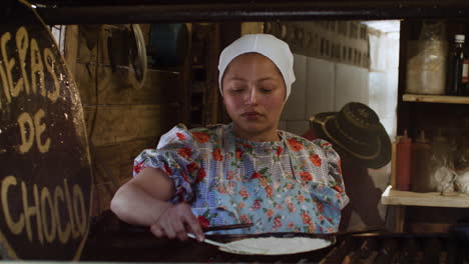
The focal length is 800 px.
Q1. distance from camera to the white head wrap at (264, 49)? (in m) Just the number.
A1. 2.05

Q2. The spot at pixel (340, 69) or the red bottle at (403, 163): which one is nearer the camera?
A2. red bottle at (403, 163)

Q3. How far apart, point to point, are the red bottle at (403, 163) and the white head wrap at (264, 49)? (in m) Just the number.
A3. 1.14

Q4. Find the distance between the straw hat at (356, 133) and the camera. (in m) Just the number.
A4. 3.44

